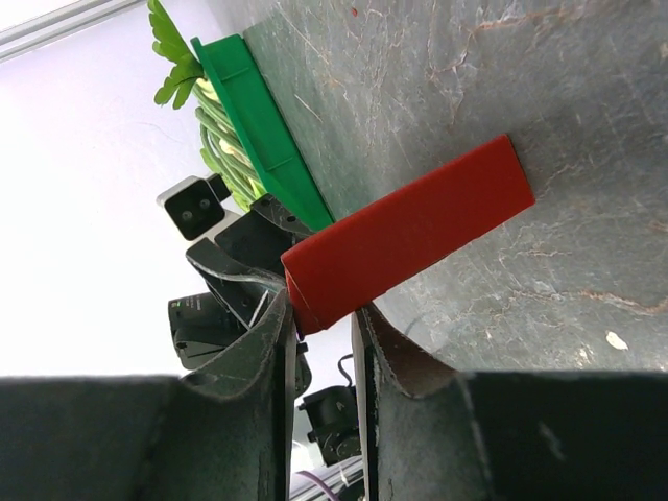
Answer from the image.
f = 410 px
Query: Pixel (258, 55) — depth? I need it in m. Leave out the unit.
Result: 0.474
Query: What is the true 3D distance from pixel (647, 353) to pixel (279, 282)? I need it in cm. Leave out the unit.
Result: 17.8
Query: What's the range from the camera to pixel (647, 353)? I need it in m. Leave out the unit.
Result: 0.116
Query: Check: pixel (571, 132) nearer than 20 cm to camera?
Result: yes
